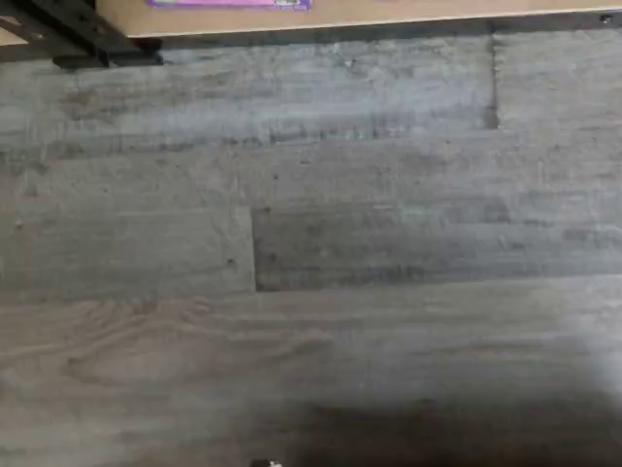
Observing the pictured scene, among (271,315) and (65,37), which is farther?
(271,315)

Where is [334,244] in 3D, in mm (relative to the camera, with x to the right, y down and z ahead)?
(15, 0, 569)

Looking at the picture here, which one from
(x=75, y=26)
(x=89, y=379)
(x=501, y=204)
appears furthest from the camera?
(x=89, y=379)

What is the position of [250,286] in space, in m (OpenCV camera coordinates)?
(-0.068, 0.042, 0.577)

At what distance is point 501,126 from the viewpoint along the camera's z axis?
0.56 metres

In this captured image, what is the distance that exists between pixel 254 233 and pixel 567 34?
35.0 cm

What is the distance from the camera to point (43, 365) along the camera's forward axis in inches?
23.41

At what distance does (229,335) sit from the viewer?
579 mm

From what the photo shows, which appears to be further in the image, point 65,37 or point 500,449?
point 500,449

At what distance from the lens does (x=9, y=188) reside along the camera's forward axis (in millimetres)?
596

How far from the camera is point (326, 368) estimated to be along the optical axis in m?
0.57

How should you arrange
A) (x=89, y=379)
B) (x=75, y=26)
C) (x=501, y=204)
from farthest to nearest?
1. (x=89, y=379)
2. (x=501, y=204)
3. (x=75, y=26)

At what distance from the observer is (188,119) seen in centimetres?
58.1

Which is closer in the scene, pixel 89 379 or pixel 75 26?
pixel 75 26

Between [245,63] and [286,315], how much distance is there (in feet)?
0.82

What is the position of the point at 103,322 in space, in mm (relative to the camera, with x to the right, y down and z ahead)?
(-216, 78, 590)

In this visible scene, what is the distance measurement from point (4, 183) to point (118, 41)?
0.20 metres

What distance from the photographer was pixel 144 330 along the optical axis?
1.924ft

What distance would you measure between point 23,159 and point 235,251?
235mm

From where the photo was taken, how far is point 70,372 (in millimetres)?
593

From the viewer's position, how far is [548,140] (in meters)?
0.55

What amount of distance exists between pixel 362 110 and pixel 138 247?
0.849 ft

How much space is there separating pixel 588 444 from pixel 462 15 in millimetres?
404
